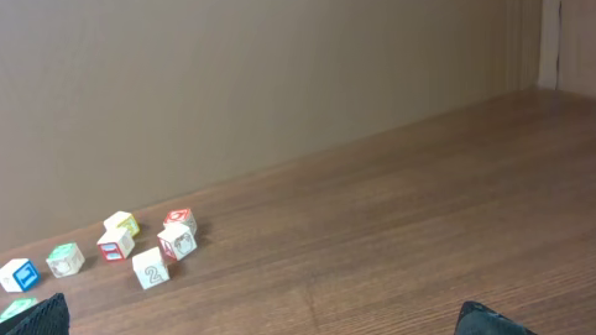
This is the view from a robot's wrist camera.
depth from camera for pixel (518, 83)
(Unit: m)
0.688 m
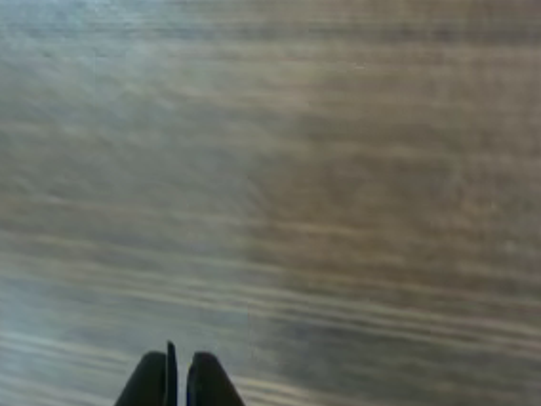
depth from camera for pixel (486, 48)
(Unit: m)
0.094 m
